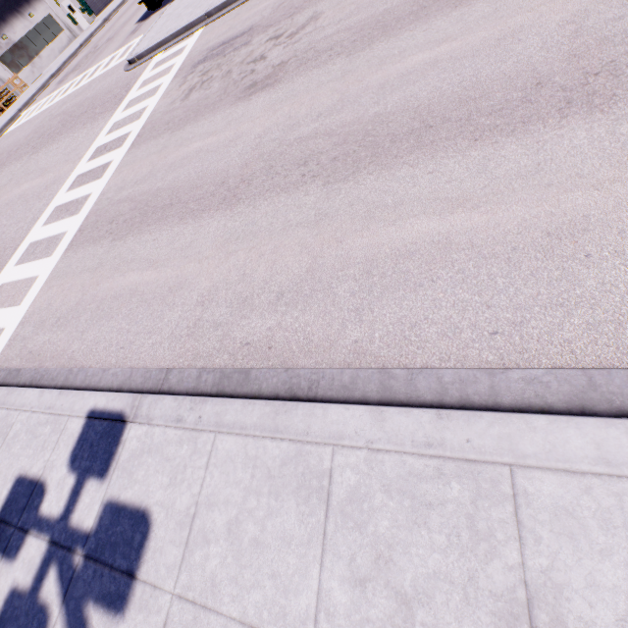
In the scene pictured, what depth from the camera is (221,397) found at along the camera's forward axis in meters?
3.28

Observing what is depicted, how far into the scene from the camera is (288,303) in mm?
3887

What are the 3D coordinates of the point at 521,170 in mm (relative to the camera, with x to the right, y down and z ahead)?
(2268, -1571, 3432)

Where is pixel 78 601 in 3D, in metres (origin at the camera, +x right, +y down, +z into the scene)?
(-2.15, 2.62, 2.87)

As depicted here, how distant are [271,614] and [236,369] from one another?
7.01ft

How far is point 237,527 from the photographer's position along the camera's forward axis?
2.60 metres

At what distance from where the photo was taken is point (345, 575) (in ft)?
7.06

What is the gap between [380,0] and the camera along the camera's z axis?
7.05m

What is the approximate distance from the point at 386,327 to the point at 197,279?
3.13 metres

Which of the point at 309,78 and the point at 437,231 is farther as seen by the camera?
the point at 309,78

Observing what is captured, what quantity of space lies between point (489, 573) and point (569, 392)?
1.33m

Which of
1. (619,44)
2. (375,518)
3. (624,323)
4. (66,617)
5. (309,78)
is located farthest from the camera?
(309,78)

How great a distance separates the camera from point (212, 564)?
254cm

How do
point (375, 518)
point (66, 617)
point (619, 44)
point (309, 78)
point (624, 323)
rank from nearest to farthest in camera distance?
1. point (375, 518)
2. point (624, 323)
3. point (66, 617)
4. point (619, 44)
5. point (309, 78)

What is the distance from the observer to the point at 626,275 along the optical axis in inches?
101

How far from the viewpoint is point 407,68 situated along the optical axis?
5.30 m

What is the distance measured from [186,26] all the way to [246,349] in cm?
1634

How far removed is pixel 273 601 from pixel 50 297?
7360 mm

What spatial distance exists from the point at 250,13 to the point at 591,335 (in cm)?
1432

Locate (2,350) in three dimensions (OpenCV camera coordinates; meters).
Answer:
(-6.40, 0.76, 6.45)

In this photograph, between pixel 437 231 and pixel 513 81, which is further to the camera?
pixel 513 81

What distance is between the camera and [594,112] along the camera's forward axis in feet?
11.2

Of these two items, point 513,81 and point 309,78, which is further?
point 309,78
